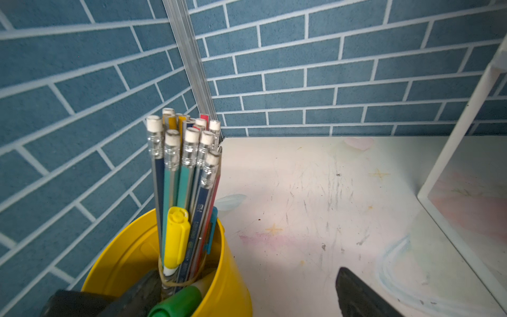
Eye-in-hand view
1. Give the lateral move that would center the gripper on the yellow pencil cup. Roughly is fine.
Left: 10 centimetres
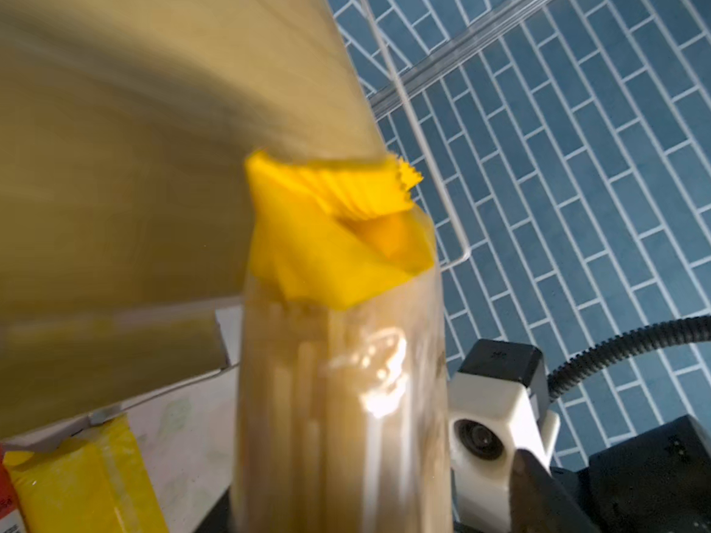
2. Give the lateral move that would center the gripper on the yellow bag @ (90, 508). Roughly is fine.
Left: 23 centimetres
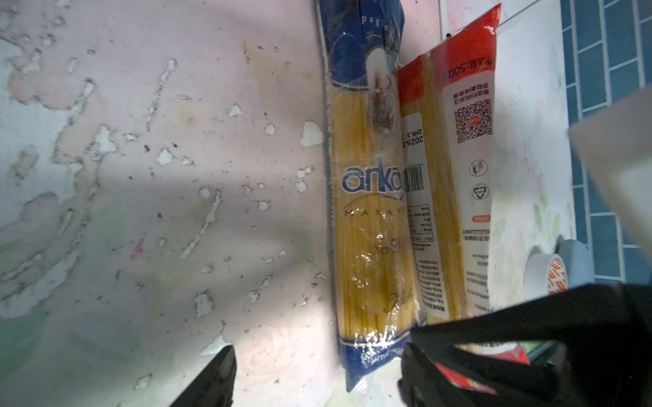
3. Give the lateral move that would center the gripper on the tape roll. Roughly is fine.
Right: 32 centimetres
